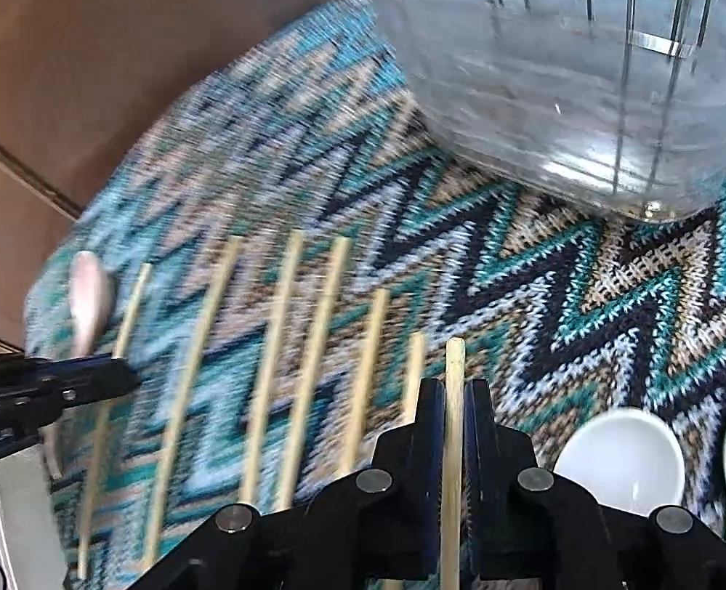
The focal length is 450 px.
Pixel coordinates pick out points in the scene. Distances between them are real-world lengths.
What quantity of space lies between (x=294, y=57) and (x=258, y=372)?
0.695 ft

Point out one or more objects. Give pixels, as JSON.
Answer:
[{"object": "clear plastic organizer", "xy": [589, 74]}]

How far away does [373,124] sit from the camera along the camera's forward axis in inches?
8.81

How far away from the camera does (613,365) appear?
140mm

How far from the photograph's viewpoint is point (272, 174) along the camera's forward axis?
0.778 ft

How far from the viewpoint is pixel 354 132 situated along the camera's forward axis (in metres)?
0.227

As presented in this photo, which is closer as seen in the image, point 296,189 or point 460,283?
point 460,283

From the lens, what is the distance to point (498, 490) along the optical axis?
7.2 centimetres

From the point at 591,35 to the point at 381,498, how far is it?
115 mm

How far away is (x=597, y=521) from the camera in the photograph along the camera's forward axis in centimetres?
5.8

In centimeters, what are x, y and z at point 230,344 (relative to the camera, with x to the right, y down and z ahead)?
(-6.3, 2.3, 20.6)

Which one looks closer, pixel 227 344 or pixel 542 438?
pixel 542 438

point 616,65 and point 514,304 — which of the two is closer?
point 616,65

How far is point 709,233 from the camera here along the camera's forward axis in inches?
5.49

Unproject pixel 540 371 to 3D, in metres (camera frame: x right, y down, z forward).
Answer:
(0.062, 0.028, 0.150)

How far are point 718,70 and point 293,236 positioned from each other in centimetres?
18.6

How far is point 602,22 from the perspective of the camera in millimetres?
83
